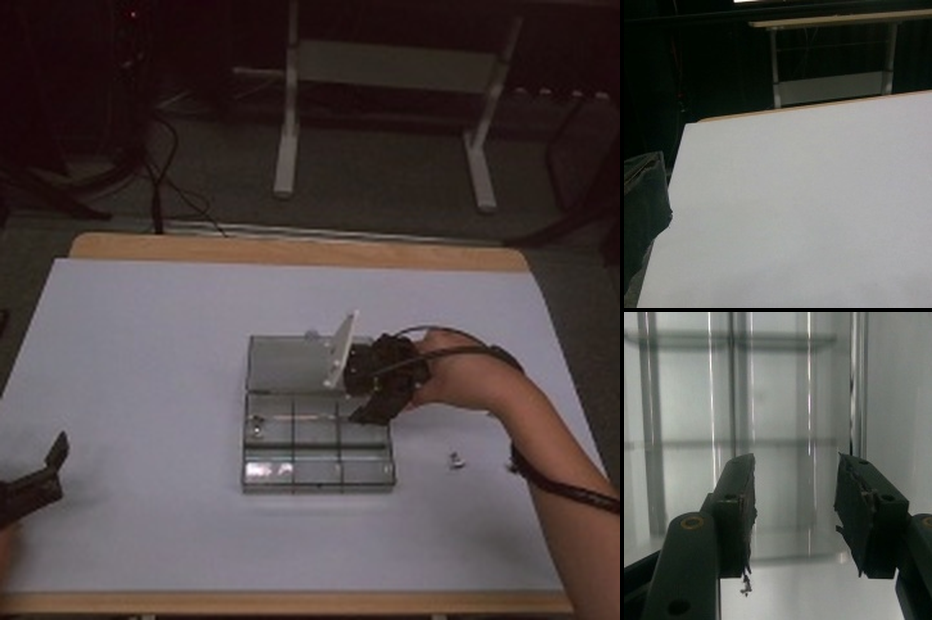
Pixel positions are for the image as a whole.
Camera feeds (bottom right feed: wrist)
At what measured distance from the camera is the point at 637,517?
0.175 metres

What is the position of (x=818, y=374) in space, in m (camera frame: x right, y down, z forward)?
(0.026, -0.060, 0.182)

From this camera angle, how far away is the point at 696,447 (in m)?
0.175

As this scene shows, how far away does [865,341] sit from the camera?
7.27 inches

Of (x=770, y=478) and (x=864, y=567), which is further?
(x=770, y=478)

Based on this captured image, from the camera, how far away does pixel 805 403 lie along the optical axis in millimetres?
183

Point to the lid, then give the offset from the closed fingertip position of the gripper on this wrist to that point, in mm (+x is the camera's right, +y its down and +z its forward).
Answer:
(926,427), offset (98, -33, 85)

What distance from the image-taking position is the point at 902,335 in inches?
7.41

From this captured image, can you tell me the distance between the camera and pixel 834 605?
0.202 m

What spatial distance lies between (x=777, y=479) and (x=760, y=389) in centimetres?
5.9

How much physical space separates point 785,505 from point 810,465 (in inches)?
1.25

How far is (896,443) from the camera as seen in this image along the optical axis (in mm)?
195

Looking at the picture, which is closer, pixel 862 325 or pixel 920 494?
pixel 862 325

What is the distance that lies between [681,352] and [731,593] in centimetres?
16.1

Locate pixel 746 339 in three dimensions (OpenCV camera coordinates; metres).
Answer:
(-0.020, -0.079, 0.172)

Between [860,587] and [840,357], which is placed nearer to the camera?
[840,357]

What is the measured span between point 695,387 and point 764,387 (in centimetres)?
4.3

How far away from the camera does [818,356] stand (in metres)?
0.181
